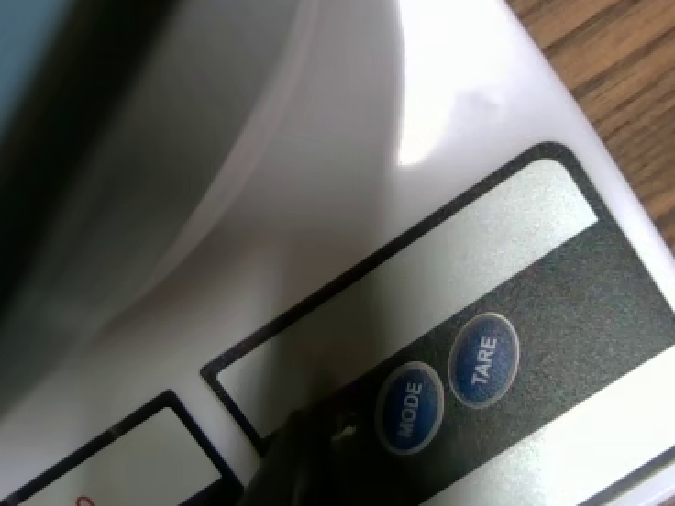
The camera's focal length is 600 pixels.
What is the length of the MODE button at (x=408, y=407) at its widest or tallest, whichever is longer? It's about 1.5 cm long.
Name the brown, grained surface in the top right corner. A wooden surface
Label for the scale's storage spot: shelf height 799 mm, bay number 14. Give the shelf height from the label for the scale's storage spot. 799 mm
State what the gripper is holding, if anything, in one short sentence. The gripper doesn't appear to be holding anything.
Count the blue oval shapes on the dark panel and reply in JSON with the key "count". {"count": 2}
